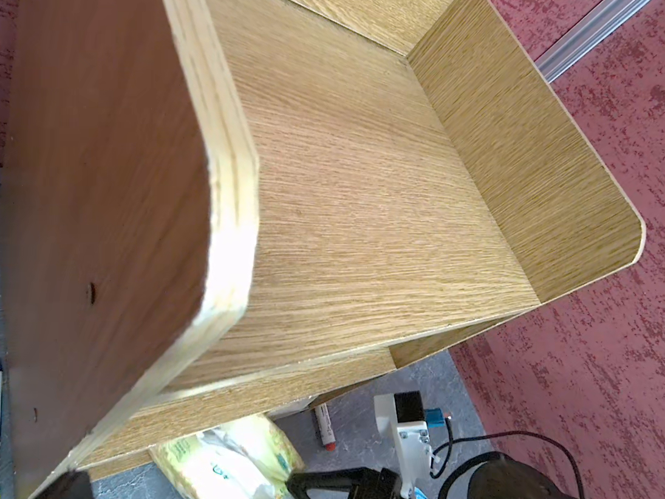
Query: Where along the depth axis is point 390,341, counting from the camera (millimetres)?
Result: about 199 mm
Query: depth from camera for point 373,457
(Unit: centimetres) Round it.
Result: about 56 cm
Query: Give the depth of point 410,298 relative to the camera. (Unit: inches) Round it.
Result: about 9 in
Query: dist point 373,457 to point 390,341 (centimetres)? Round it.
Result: about 43 cm
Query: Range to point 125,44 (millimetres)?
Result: about 97 mm
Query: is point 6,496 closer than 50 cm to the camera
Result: yes
